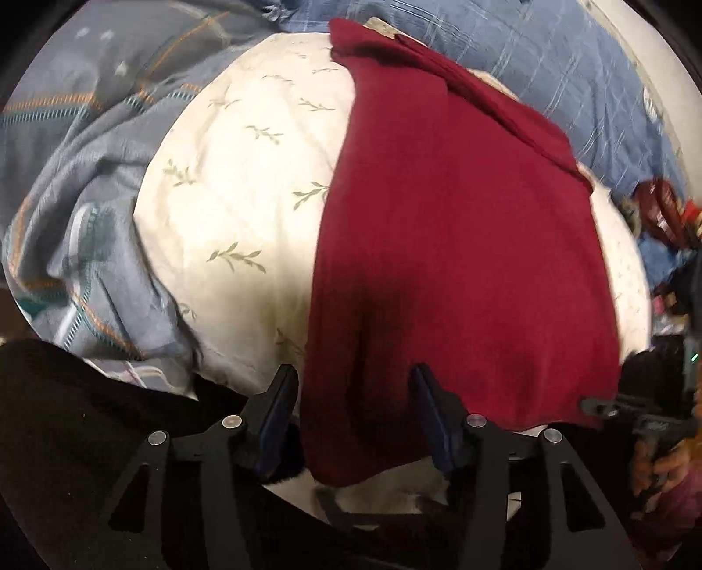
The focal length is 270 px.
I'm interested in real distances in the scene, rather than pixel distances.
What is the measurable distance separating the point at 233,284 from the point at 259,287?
12mm

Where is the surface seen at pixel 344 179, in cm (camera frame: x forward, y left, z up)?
(12.5, 0.5, 5.9)

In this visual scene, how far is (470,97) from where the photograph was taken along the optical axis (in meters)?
0.217

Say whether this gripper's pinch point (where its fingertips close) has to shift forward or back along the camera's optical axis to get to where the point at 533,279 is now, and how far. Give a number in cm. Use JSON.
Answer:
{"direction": "forward", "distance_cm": 2.8}

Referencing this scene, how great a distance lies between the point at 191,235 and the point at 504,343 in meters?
0.175

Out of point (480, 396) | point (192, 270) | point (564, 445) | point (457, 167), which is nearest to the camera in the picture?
point (564, 445)

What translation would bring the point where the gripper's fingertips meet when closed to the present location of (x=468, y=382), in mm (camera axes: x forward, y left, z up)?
(2, -62, -10)

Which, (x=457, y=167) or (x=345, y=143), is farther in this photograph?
(x=457, y=167)

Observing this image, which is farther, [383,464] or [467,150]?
[467,150]

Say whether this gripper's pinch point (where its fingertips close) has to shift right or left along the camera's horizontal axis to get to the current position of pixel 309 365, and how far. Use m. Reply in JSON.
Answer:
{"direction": "left", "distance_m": 0.020}

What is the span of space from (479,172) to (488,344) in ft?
0.418

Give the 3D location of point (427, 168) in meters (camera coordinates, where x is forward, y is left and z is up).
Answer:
(0.142, -0.043, 0.077)

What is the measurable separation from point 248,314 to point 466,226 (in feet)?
0.431

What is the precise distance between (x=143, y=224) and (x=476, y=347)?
18.0 centimetres

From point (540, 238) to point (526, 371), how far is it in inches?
4.12

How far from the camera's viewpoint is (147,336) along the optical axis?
0.129m

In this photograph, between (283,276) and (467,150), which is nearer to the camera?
(283,276)

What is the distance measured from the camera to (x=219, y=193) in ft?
0.354

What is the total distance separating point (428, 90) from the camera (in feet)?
0.572

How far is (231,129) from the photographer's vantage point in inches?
4.73

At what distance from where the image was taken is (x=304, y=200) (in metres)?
0.119

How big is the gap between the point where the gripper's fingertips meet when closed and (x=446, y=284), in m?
0.064

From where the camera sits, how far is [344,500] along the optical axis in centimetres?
38.1

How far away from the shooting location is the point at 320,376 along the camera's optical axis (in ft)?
0.379

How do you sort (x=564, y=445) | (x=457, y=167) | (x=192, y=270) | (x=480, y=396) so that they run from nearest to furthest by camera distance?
(x=564, y=445)
(x=192, y=270)
(x=480, y=396)
(x=457, y=167)

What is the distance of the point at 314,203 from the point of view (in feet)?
0.394

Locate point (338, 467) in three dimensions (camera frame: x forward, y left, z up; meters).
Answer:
(0.121, 0.009, -0.087)
